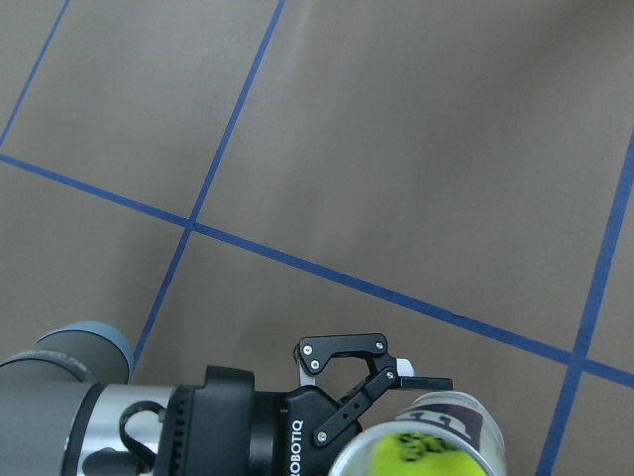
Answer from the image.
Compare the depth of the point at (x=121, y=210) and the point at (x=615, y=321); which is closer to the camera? I'd say the point at (x=615, y=321).
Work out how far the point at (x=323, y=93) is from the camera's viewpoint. Estimated at 19.8 inches.
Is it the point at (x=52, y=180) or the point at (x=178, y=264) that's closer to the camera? I'd say the point at (x=178, y=264).
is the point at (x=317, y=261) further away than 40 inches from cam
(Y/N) N.
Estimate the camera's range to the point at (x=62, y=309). About 22.5 inches.
